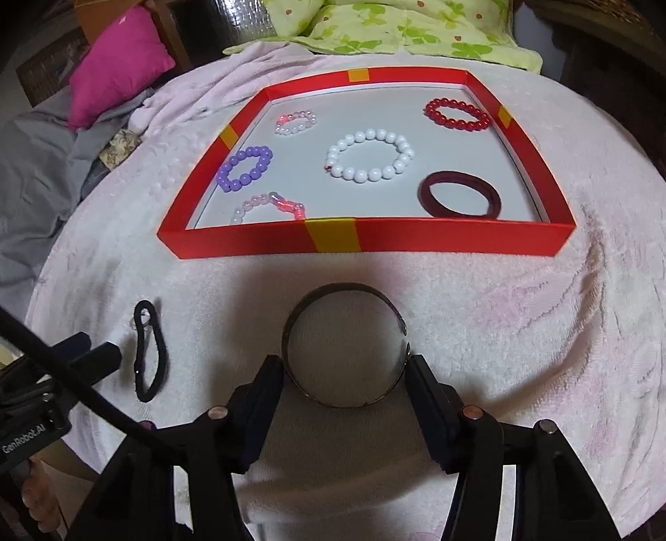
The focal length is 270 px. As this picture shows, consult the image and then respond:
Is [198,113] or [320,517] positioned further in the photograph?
[198,113]

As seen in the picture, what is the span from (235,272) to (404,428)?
5.21 inches

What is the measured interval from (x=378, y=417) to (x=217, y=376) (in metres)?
0.09

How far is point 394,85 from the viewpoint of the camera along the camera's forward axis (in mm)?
270

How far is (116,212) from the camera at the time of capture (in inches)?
10.77

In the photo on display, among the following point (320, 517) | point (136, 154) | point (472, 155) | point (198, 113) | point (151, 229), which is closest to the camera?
point (320, 517)

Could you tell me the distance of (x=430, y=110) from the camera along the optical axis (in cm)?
21.3

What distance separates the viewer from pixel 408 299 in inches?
5.19

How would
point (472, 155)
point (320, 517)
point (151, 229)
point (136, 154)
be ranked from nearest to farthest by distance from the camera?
1. point (320, 517)
2. point (472, 155)
3. point (151, 229)
4. point (136, 154)

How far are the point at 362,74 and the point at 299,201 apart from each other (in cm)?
22.3

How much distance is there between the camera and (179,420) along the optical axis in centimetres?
12.2

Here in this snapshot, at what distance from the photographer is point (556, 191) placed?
0.12m

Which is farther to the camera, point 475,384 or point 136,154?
point 136,154

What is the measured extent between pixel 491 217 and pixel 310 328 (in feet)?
0.41

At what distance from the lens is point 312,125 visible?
0.24m

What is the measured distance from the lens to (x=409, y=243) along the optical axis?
0.457ft

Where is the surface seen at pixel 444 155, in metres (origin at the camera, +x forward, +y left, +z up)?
(0.183, -0.085, 0.091)

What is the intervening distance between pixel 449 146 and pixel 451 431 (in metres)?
0.20

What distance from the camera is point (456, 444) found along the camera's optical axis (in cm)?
6.0

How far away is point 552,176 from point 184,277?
26.0 centimetres

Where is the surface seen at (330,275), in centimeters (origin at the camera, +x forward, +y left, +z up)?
(14.9, 0.1, -0.3)

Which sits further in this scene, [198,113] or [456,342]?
[198,113]

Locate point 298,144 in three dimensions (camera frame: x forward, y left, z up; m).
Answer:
(0.225, 0.032, 0.114)
